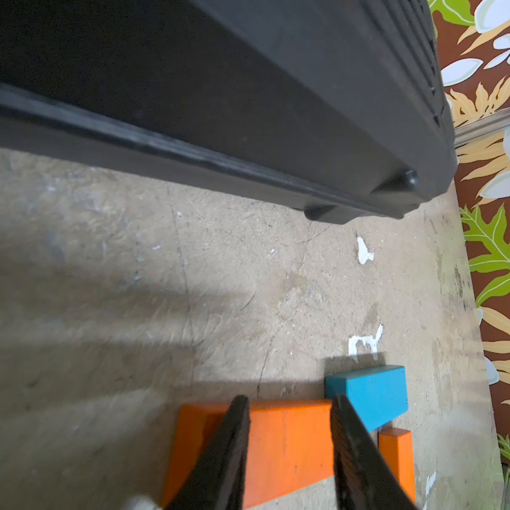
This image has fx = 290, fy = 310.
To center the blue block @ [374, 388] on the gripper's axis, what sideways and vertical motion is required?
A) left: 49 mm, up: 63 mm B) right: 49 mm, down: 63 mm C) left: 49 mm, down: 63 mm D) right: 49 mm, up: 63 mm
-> B)
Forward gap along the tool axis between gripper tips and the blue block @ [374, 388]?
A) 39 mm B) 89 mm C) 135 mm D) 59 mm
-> D)
